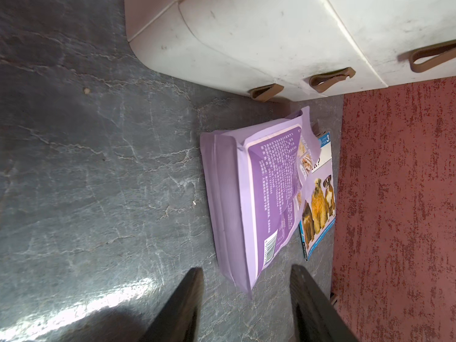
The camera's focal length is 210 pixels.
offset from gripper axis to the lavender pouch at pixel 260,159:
right by 1.2 cm, up by 0.2 cm
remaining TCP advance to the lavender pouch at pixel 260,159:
11.0 cm
